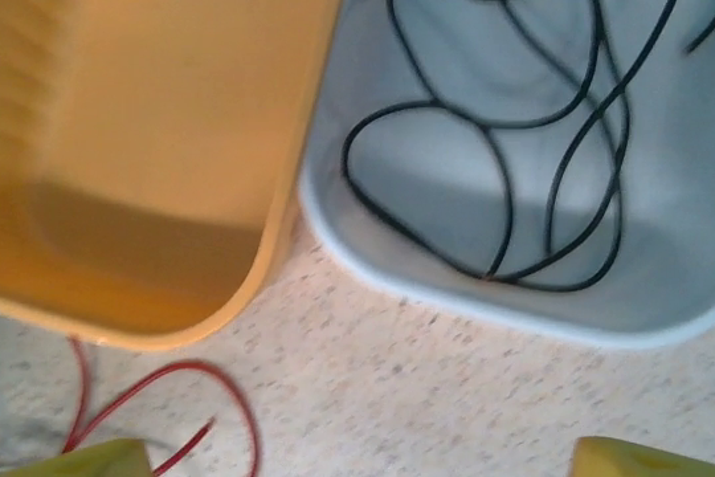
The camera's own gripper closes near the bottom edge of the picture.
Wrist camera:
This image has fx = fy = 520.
Question: How far from the tips of my gripper is the orange tray at (122, 94)?
Answer: 0.230 meters

Question: How far left or right should I steer the arm to line up with the white plastic tray at (699, 171)?
Answer: Right by 0.140 meters

Question: Seen from my wrist camera, is the white plastic tray at (699, 171) above or below my line, and how far?
Answer: Up by 0.017 meters

Question: How far in the gripper's pointing direction does the white plastic tray at (699, 171) lie beyond the fingertips?
Answer: 0.139 meters

